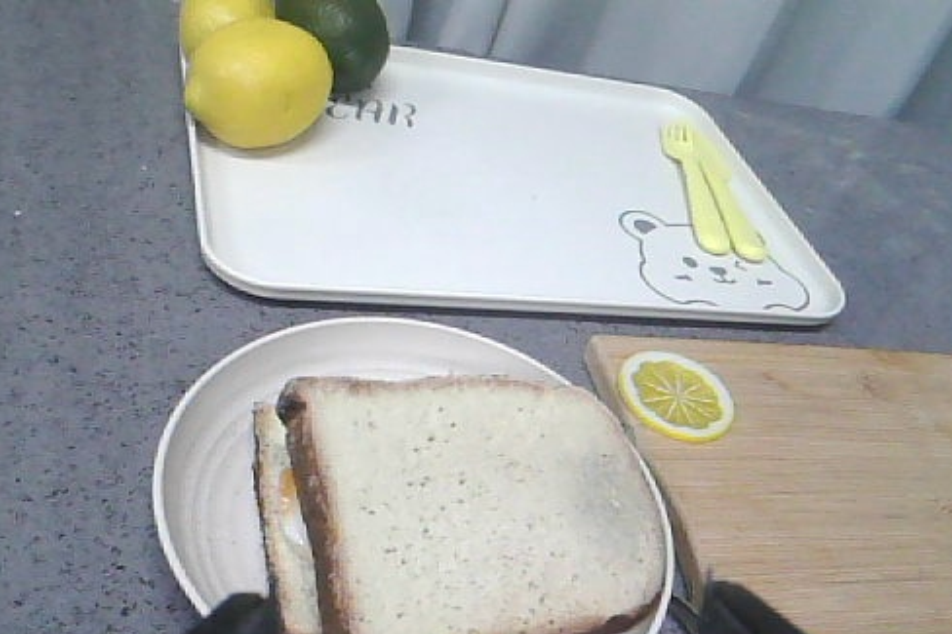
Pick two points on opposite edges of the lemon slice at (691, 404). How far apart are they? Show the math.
Actual span ≈ 5.7 cm
Edges: (620, 369), (730, 424)
Apparent span = √((730 - 620)² + (424 - 369)²) = 123 px
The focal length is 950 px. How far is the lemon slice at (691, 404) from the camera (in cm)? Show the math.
Depth = focal length · actual span / apparent span = 950 · 5.7 / 123 = 44.0 cm
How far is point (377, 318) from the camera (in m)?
0.418
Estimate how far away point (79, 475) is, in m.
0.354
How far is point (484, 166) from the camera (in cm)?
58.2
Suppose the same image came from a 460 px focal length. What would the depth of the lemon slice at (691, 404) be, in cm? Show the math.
Depth = focal length · actual span / apparent span = 460 · 5.7 / 123 = 21.3 cm
